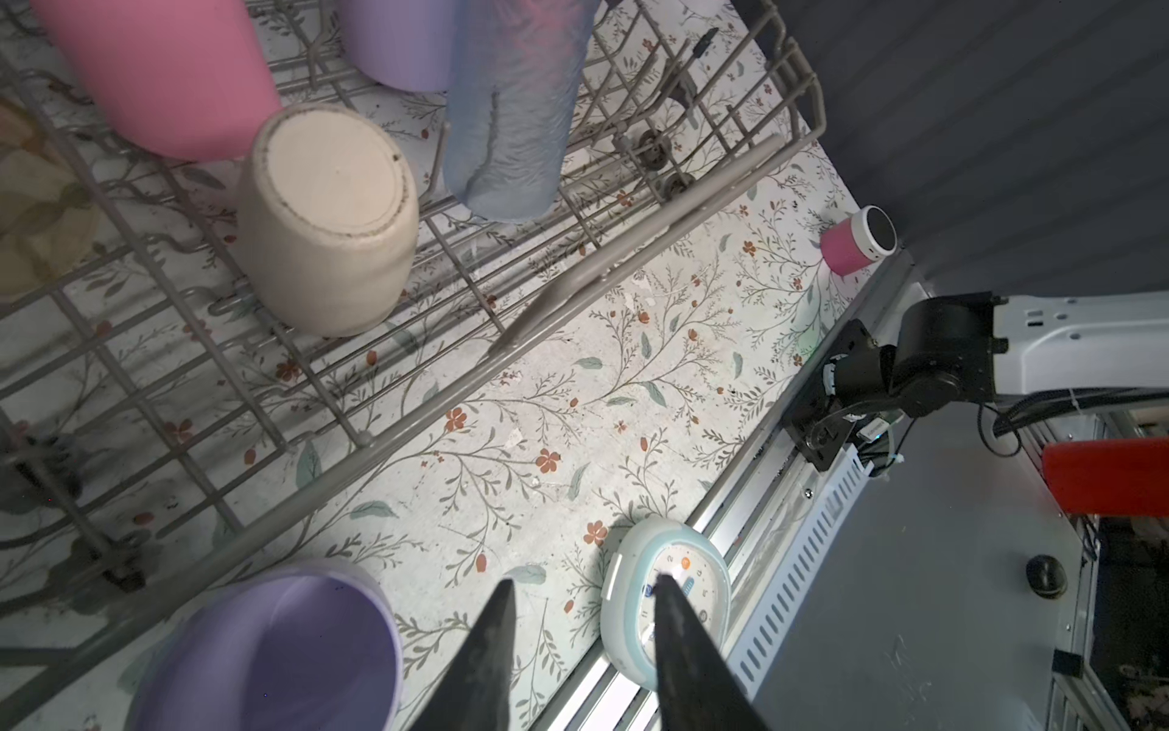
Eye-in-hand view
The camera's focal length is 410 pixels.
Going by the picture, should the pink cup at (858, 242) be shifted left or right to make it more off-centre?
right
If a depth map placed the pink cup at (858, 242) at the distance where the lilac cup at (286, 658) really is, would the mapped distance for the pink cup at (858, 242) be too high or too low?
too low
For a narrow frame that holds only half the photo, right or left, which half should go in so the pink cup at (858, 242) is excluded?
left
